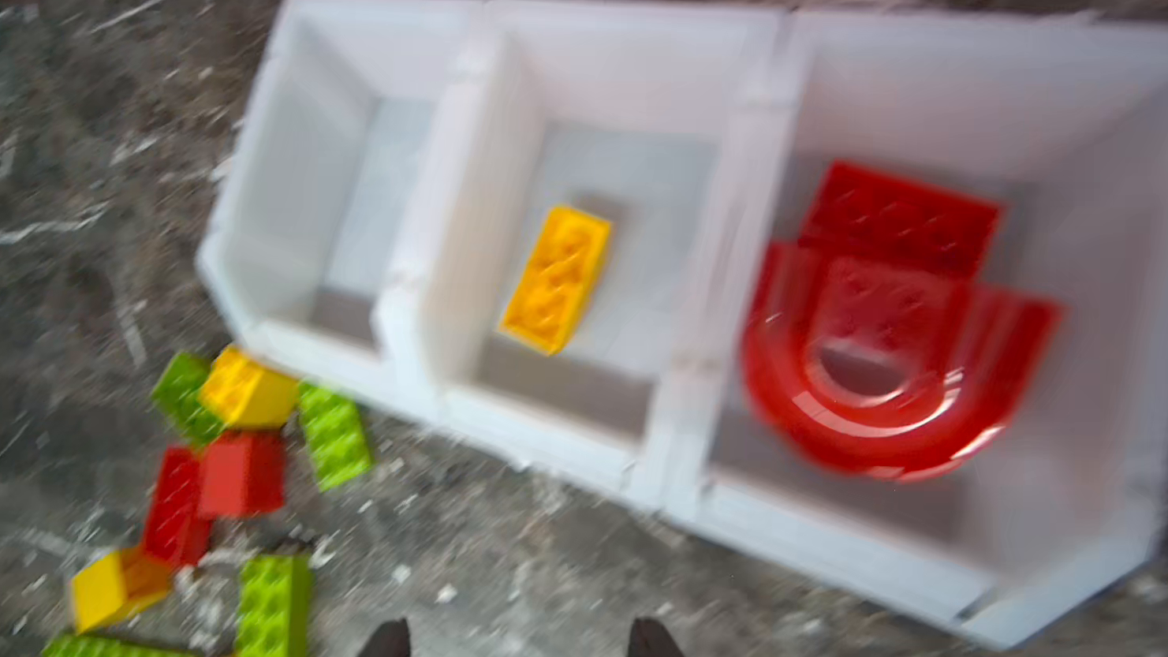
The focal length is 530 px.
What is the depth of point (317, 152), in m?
0.30
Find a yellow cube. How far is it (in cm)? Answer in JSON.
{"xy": [248, 394], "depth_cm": 29.5}
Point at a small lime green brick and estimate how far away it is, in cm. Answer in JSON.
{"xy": [275, 578], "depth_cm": 29.7}
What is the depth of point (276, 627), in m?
0.29
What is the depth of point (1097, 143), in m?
0.18
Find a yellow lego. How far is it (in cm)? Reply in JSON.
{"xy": [548, 302], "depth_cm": 25.6}
